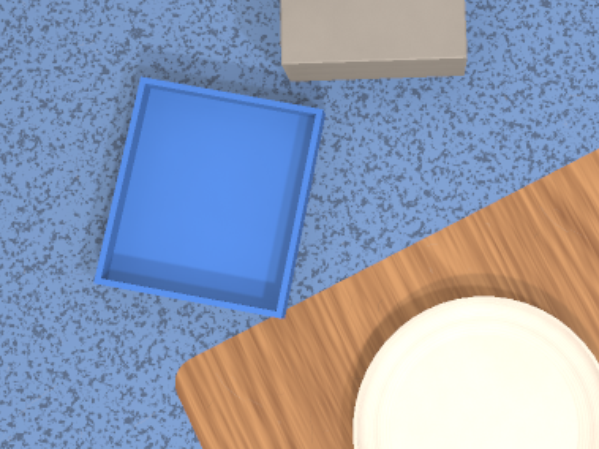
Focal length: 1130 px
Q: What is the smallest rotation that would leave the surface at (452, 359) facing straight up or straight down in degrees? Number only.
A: 0
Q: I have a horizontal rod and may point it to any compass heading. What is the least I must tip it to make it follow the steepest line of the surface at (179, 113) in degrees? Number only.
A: 0
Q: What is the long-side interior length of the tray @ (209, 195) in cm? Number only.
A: 11
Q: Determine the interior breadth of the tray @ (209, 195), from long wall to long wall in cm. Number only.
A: 10
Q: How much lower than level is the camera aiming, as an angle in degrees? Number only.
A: 82
